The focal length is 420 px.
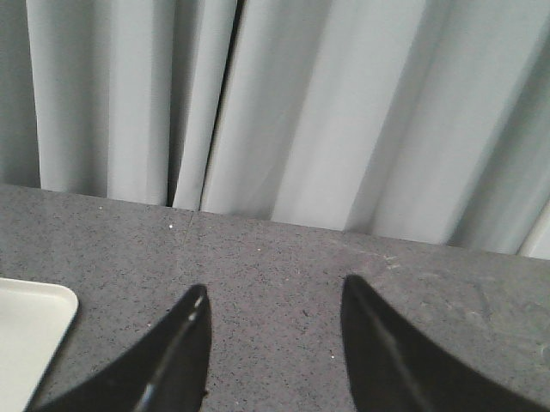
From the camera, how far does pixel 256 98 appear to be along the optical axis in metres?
0.576

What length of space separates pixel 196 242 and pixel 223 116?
0.591ft

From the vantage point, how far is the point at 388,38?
0.544 meters

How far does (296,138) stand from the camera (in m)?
0.648

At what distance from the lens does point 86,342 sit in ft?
1.402

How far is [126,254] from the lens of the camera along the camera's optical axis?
1.799 ft

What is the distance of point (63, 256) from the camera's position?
1.728 ft

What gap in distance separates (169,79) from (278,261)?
0.287 metres

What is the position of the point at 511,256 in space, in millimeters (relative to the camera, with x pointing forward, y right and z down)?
(708, 397, 100)

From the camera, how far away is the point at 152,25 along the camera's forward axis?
0.516m

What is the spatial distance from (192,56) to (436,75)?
33.7 centimetres

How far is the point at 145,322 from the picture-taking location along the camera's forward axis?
1.515 ft

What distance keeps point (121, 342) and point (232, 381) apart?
12.0 centimetres

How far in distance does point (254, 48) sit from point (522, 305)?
51.0cm

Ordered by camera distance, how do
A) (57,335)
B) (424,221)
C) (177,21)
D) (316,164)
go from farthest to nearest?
(424,221) → (316,164) → (177,21) → (57,335)

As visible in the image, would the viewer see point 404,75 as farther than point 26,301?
Yes

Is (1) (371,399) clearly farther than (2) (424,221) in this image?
No

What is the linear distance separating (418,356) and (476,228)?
72.8cm

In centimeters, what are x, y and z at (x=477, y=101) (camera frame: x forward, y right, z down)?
(59.6, 28.6, -13.2)

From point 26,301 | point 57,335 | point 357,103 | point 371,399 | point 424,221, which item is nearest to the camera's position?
point 371,399

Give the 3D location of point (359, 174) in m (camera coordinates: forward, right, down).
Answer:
(0.637, 0.131, -0.032)

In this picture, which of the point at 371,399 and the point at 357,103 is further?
the point at 357,103

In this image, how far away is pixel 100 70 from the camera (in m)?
0.583
